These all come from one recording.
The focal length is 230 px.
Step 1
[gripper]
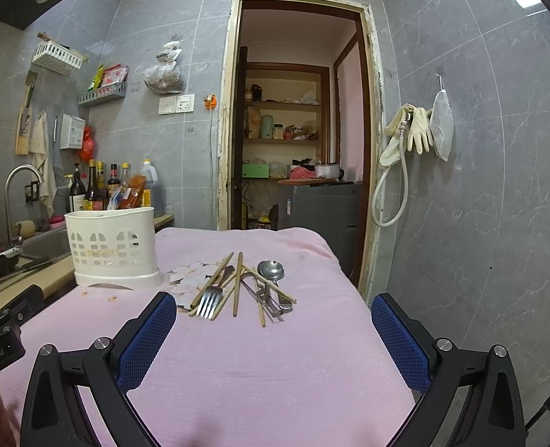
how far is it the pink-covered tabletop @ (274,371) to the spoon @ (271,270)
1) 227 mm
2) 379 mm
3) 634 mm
1
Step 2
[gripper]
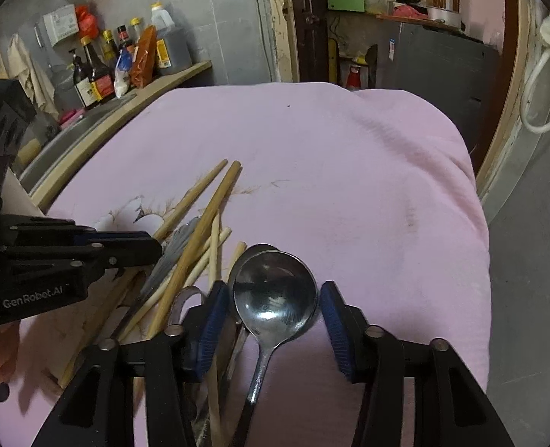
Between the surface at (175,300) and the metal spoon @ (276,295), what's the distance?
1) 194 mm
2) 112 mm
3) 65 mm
3
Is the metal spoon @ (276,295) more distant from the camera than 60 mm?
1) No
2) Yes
2
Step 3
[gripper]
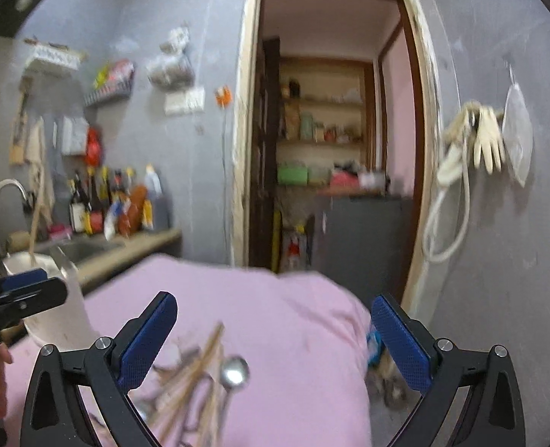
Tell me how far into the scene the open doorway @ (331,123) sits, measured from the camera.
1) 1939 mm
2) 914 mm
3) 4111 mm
1
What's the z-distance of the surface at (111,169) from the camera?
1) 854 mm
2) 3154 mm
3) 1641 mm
1
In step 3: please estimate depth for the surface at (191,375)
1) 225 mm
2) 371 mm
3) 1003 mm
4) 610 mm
1
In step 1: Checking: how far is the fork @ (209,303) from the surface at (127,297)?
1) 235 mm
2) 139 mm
2
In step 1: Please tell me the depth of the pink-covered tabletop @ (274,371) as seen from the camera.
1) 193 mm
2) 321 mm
1
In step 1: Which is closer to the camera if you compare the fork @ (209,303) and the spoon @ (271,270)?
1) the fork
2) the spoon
1
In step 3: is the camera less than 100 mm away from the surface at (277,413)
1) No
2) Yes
1
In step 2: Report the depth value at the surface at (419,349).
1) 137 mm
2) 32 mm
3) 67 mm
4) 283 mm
3
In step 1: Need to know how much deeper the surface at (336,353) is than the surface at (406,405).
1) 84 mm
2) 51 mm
1
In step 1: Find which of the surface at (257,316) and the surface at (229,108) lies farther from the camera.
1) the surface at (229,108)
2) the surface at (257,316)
1
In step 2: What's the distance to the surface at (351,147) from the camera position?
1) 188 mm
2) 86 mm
1
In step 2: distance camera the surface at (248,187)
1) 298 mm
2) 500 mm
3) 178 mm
3
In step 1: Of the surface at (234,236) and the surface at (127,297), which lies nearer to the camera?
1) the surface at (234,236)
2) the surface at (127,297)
2
